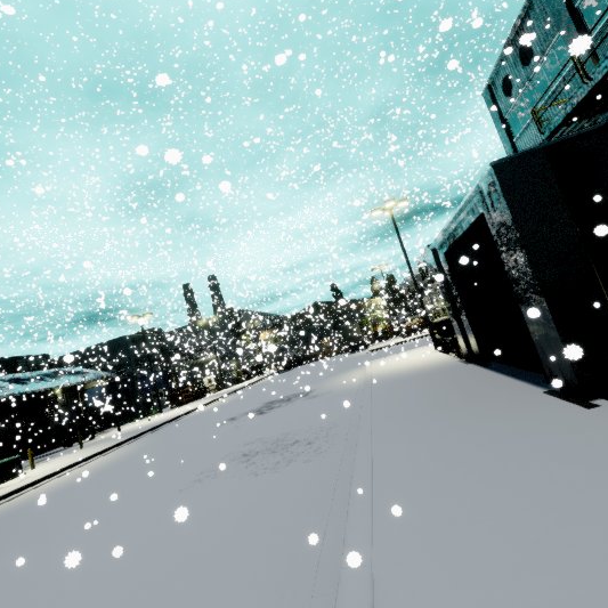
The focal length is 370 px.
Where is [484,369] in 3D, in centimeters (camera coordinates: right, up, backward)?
(614, -222, -1294)

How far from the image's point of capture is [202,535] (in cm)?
638

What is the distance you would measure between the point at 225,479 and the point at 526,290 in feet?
27.3

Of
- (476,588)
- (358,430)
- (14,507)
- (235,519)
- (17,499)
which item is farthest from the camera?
(17,499)

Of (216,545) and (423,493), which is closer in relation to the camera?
(423,493)

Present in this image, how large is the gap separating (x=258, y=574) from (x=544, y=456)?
166 inches

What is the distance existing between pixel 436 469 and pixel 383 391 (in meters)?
8.13

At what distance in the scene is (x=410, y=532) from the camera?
4.33 metres

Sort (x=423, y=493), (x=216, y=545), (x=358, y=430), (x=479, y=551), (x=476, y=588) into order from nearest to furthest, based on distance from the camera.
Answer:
(x=476, y=588)
(x=479, y=551)
(x=423, y=493)
(x=216, y=545)
(x=358, y=430)

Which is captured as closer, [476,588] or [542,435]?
[476,588]

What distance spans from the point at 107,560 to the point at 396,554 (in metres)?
5.44

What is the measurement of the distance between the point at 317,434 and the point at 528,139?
20.6m

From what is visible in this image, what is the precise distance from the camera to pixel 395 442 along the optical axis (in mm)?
7749

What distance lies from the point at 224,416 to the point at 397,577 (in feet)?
65.1

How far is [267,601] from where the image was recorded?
418 cm

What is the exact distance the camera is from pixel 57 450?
30741 millimetres

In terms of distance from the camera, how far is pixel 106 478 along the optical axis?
44.4ft

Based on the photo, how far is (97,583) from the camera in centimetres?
566

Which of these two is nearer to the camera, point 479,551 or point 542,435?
point 479,551

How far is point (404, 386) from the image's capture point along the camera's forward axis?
1391 cm

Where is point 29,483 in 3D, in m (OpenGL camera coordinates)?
(-12.37, -8.04, -15.85)

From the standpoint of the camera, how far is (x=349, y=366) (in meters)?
32.4

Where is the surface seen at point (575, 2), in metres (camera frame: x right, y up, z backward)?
(10.81, 12.05, -15.03)
